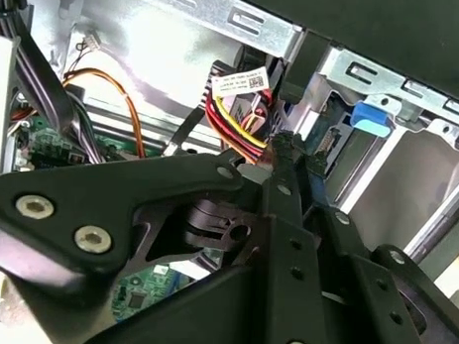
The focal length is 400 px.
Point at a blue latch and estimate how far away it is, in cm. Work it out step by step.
Pixel: (367, 118)
Edges: (352, 113), (387, 125)
Size in the image = sqrt((387 - 352)**2 + (125 - 113)**2) = 37 px
Actual size ~ 1.6 cm
Distance from the camera = focal length * actual size / size in the image = 400 * 1.6 / 37 = 17.3 cm
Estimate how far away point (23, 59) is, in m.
0.159
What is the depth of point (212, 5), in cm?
12.3
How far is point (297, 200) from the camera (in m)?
0.119
